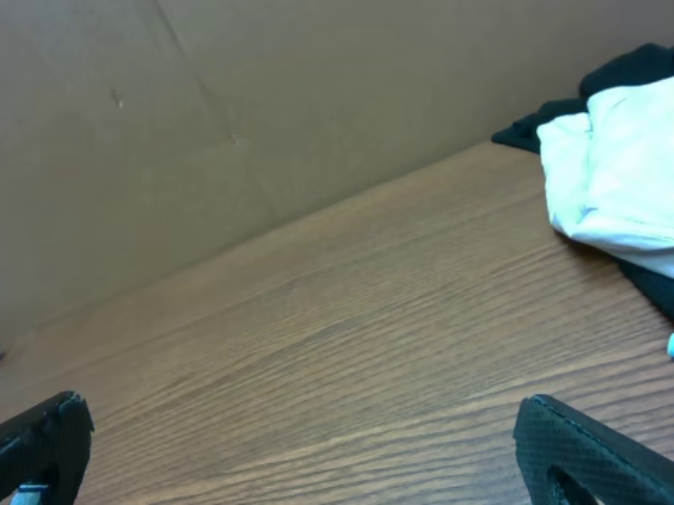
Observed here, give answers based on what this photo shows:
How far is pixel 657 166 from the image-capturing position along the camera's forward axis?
372mm

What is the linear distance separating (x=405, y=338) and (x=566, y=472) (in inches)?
11.23

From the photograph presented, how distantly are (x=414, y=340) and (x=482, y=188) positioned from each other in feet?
0.745

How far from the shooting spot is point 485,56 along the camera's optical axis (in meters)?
0.565

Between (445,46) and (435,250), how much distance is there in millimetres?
267

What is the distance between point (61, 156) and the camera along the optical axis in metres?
0.557

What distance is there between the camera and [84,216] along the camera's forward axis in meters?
0.605

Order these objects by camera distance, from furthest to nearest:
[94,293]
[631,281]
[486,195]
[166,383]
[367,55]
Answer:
[94,293]
[367,55]
[486,195]
[166,383]
[631,281]

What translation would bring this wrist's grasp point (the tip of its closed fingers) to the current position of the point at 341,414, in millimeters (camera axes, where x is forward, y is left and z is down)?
(233, -10, 82)

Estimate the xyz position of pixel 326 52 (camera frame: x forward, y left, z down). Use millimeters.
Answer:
(537, 14, -237)

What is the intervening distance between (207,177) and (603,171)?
446mm

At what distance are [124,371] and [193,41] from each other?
0.383 m

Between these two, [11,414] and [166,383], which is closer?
[166,383]

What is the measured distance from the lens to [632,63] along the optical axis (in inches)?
21.68

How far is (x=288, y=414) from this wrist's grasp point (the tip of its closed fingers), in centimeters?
26.9

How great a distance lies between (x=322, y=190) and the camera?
0.630m

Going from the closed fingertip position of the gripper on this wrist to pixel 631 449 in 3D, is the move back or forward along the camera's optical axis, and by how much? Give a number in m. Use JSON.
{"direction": "back", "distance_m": 0.024}

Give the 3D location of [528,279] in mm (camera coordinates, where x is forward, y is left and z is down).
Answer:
(369, -149, 21)

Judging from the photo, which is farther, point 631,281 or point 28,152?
point 28,152

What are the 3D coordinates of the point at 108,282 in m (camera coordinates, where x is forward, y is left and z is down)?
(0.667, 0.348, 0.046)

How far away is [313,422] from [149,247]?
0.426 meters

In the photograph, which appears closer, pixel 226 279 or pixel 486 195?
pixel 486 195

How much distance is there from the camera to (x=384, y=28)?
20.95 inches

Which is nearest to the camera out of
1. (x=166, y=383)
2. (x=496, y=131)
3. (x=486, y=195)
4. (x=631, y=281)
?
(x=631, y=281)

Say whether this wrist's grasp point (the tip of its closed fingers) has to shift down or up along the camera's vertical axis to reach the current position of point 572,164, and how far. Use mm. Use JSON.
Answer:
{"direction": "up", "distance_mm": 118}

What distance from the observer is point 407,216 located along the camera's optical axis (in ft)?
1.720

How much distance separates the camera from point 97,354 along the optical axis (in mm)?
546
